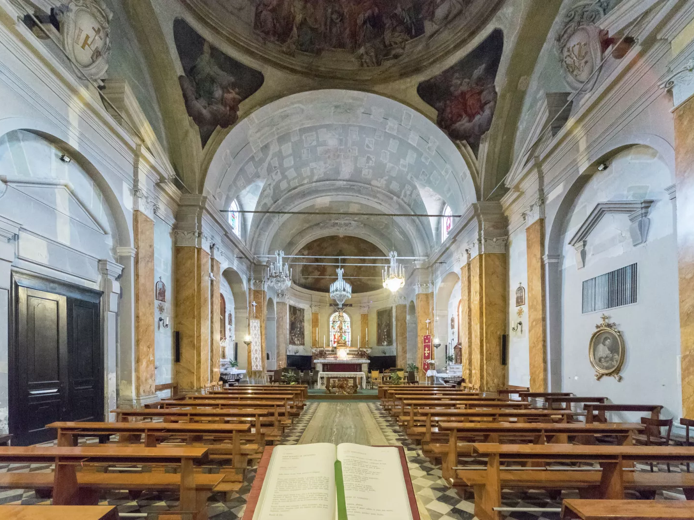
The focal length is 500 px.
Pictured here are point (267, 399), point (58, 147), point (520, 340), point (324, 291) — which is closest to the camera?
point (58, 147)

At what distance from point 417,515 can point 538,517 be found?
305cm

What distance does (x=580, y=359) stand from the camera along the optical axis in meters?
9.33

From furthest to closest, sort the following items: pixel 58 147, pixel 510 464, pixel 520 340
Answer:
1. pixel 520 340
2. pixel 58 147
3. pixel 510 464

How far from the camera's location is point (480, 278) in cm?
1386

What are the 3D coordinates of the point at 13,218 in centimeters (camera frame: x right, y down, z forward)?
(-465, -58, 700)

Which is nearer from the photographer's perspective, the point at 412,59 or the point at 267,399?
the point at 267,399

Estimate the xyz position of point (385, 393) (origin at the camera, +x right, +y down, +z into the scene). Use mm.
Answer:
(1018, 3494, 12923)

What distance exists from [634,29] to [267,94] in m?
9.58

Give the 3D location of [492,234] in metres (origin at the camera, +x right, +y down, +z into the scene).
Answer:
(4.13, -0.72, 13.97)

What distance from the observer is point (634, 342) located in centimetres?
752

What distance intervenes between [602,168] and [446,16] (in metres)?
6.51

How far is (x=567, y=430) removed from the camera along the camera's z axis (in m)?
5.03

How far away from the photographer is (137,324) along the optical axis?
10.4 meters

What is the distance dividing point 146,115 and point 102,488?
9868mm

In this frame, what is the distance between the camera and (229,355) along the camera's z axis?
20860 mm

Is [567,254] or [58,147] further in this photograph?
[567,254]

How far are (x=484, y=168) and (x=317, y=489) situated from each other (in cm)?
1295

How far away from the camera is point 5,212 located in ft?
22.3

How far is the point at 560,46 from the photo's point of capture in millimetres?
9904

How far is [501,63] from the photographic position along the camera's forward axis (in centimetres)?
1246

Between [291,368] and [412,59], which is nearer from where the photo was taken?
[412,59]

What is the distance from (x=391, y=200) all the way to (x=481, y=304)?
9.93 m
